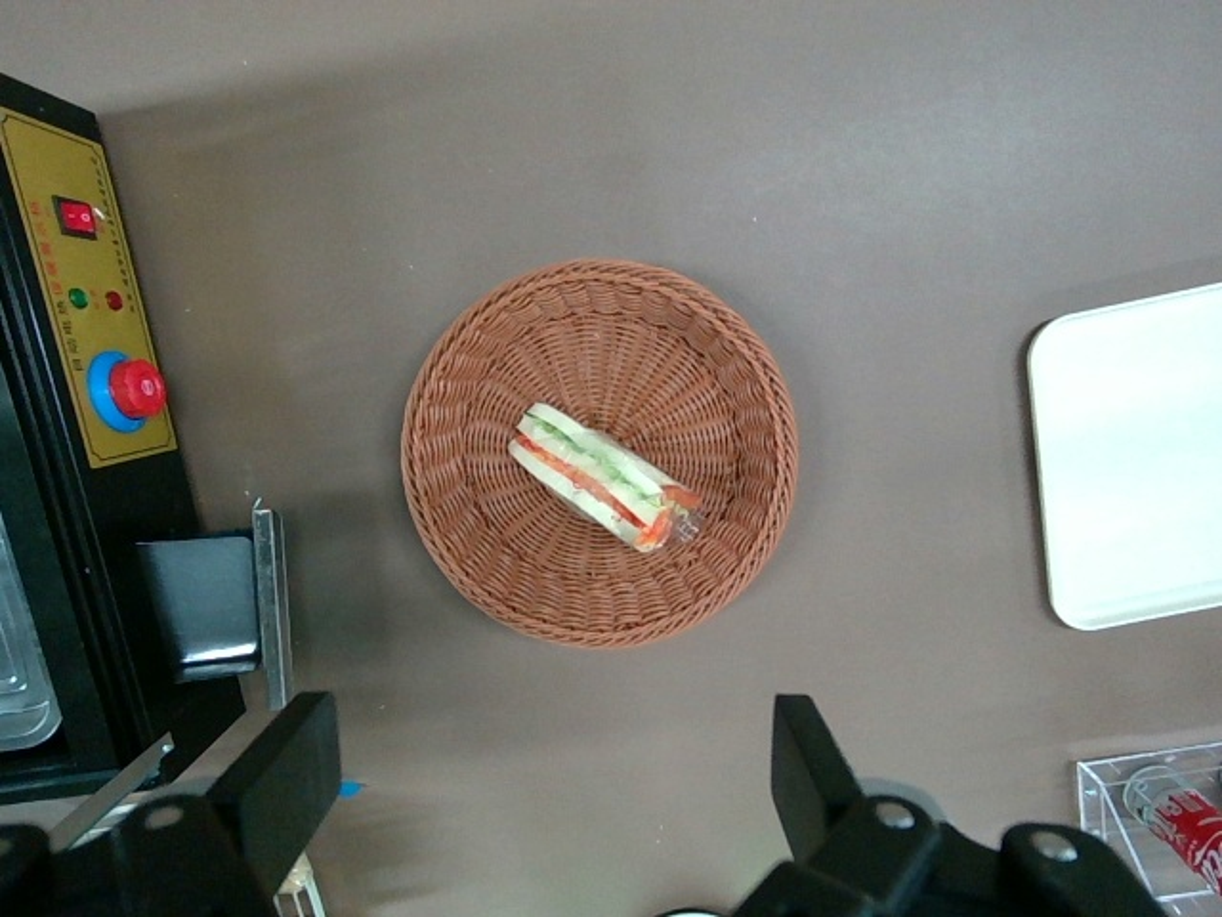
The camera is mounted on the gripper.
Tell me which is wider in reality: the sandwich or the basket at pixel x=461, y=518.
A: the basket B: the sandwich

A

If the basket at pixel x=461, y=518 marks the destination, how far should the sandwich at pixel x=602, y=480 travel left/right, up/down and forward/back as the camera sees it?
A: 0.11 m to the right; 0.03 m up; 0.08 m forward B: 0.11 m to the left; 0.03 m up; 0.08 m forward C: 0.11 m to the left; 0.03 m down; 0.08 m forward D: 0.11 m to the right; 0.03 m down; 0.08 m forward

C

